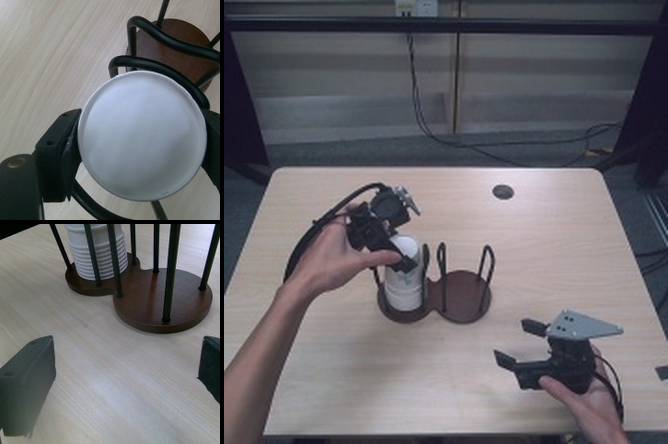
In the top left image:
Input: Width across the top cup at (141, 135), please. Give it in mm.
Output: About 52 millimetres.
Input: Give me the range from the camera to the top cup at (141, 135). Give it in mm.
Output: Depth: 80 millimetres.
